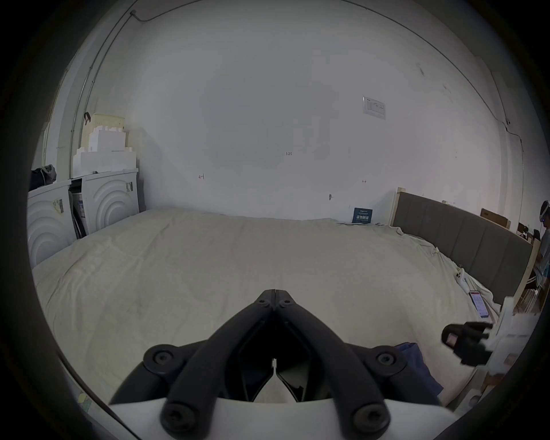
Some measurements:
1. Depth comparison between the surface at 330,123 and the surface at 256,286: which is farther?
the surface at 330,123
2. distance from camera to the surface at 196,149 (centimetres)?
~105.7 cm
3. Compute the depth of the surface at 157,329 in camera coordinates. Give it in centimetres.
~23.6 cm
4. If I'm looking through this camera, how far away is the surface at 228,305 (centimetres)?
~35.5 cm
